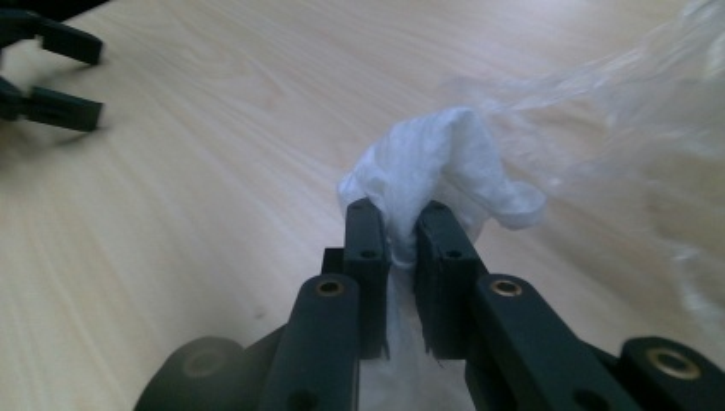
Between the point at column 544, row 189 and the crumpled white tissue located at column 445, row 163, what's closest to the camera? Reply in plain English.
I'd say the crumpled white tissue located at column 445, row 163.
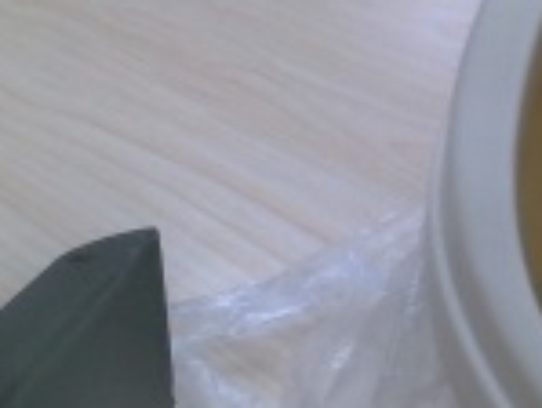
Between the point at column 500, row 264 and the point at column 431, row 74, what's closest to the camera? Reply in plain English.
I'd say the point at column 500, row 264.
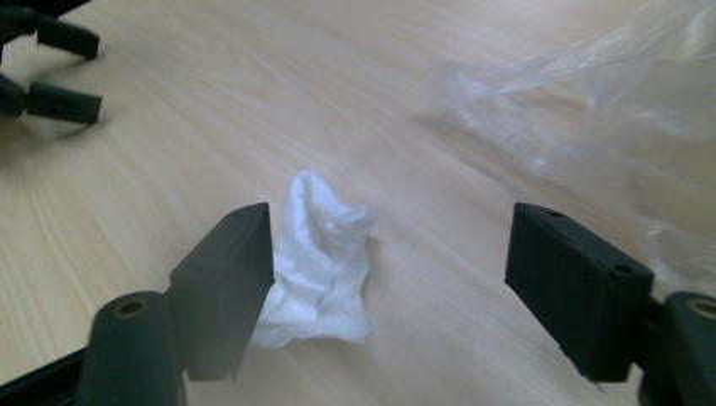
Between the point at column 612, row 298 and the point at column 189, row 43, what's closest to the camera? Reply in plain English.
I'd say the point at column 612, row 298.
